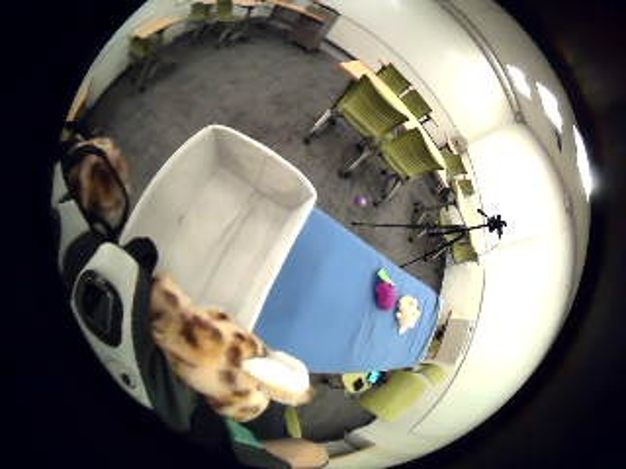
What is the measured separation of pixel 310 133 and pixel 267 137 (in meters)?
0.407

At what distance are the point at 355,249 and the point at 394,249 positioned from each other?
132.9cm

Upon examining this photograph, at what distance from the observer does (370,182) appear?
160.5 centimetres

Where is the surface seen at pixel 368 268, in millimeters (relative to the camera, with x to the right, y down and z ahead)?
(169, 143, 463)

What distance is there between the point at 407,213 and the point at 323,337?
1.934 m

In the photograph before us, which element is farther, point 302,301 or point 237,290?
point 302,301

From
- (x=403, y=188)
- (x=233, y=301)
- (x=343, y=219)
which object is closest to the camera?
(x=233, y=301)

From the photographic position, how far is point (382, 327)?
44.0cm

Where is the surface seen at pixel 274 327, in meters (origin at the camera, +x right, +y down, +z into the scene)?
(-0.105, 0.249, 0.307)

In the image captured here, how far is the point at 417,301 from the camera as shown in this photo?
546mm

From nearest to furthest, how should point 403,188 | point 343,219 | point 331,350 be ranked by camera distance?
point 331,350 → point 343,219 → point 403,188

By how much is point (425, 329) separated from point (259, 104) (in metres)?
2.254

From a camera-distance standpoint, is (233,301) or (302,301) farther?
(302,301)

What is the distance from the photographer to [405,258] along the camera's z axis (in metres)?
1.598

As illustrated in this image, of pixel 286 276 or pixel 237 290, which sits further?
pixel 286 276

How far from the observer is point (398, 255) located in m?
1.549

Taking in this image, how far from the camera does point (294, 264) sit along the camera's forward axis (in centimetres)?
36.7

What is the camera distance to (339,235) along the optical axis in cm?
44.4

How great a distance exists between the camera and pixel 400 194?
182.0 cm

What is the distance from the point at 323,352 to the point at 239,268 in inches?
13.39

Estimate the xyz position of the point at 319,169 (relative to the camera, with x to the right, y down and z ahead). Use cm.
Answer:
(2.0, -53.4, 133.5)

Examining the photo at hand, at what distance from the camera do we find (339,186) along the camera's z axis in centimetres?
139.1

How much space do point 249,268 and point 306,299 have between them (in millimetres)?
178
